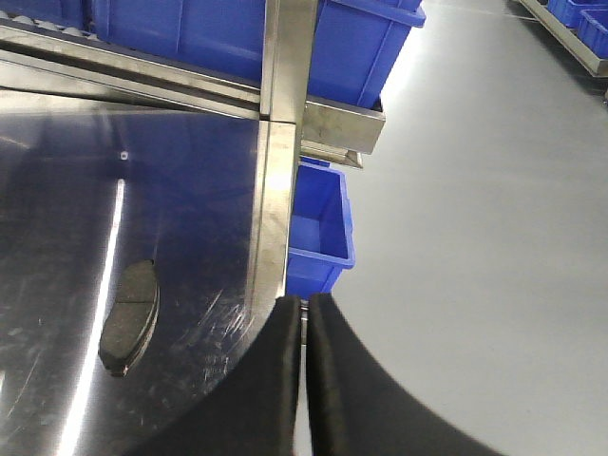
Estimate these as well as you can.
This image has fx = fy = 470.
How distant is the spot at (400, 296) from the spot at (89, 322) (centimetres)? roughly 121.7 cm
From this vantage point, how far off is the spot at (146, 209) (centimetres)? roughly 50.8 cm
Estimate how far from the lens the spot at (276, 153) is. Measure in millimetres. roughly 619 mm
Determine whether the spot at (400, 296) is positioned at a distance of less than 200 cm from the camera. yes
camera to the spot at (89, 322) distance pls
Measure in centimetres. roughly 39.4 cm
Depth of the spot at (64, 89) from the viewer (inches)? roughly 25.8 in
